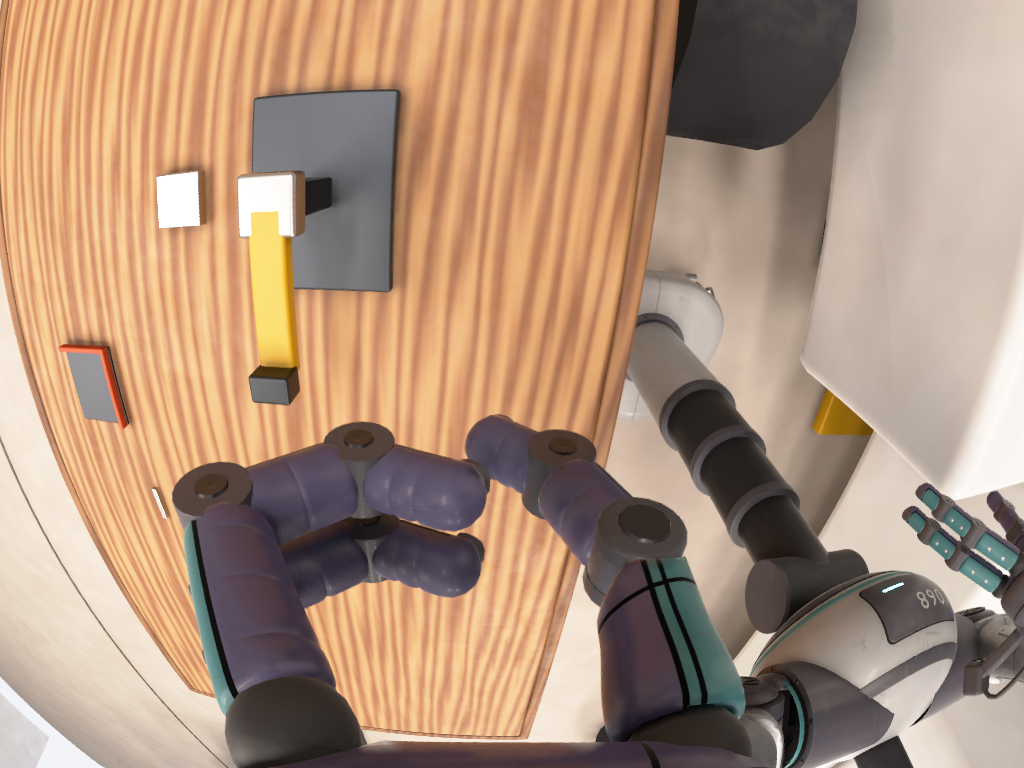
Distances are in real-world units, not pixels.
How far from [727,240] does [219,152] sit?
1311 millimetres

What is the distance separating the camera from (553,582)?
678 millimetres

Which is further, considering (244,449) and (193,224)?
(244,449)

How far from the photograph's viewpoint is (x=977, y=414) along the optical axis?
507mm

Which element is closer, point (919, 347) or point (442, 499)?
point (442, 499)

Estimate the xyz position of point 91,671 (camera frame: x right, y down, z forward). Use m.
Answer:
(-3.814, 2.608, 2.628)

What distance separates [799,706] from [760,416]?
1.453 m

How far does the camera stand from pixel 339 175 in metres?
0.407

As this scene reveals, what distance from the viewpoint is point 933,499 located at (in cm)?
17.5

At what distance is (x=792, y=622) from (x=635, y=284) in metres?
0.383

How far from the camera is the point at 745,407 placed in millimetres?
1551

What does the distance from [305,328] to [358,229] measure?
5.12 inches

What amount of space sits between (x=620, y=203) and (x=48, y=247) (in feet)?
2.376

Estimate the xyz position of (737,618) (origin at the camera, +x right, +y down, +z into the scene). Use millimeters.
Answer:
(1180, 1227, 2136)

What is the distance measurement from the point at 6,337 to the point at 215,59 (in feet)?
7.061

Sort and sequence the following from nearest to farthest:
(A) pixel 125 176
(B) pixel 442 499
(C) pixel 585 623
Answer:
(B) pixel 442 499
(A) pixel 125 176
(C) pixel 585 623

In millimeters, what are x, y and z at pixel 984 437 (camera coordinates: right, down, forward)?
(747, 85, 501)

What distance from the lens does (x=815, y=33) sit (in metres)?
0.506

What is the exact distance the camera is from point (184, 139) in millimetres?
385

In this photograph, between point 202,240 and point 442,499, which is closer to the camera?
point 442,499

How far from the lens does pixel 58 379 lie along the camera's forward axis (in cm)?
49.8

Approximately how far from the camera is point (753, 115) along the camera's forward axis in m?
0.688

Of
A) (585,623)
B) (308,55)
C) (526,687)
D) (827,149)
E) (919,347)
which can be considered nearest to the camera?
(308,55)
